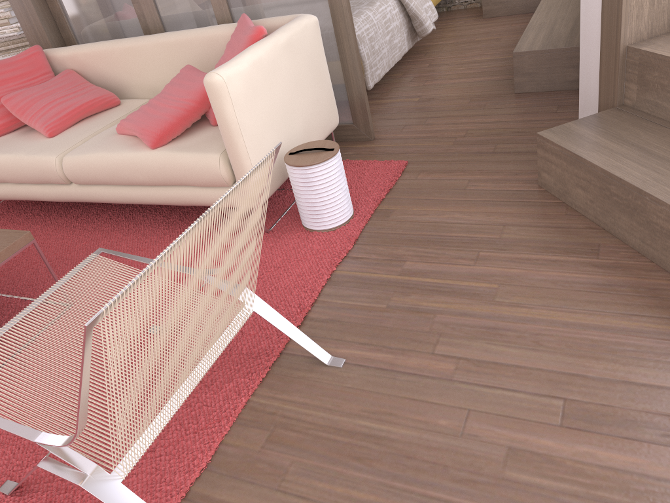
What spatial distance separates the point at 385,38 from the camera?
3882 mm

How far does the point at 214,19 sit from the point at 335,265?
184 centimetres

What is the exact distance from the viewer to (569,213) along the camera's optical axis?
225 cm

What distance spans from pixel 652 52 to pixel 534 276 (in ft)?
3.21

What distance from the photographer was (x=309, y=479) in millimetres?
1499

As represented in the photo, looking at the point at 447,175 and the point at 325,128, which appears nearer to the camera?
the point at 447,175

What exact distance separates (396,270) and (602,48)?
126 centimetres

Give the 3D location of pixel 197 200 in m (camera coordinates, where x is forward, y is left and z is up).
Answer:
(2.58, 0.61, 0.23)

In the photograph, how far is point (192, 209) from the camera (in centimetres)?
299

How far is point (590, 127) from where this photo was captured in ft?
7.51

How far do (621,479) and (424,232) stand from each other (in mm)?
1232

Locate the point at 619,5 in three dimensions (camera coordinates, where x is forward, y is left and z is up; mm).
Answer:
(2196, -1078, 930)

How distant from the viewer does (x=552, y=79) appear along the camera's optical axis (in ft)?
10.7

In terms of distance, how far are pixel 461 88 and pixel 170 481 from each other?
9.61ft

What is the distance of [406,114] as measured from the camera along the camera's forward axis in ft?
11.4

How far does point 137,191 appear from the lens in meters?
2.72

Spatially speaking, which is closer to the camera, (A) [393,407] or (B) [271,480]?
(B) [271,480]

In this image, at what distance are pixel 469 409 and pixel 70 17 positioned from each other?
359 cm

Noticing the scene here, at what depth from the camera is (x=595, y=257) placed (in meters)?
2.00

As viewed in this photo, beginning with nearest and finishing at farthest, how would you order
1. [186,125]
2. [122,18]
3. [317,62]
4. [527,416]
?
[527,416] < [186,125] < [317,62] < [122,18]

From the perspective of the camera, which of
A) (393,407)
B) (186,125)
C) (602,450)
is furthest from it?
(186,125)

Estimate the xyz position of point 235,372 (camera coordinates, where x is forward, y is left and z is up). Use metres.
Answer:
(1.87, 0.32, -0.39)

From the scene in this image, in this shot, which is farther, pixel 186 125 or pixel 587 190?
pixel 186 125
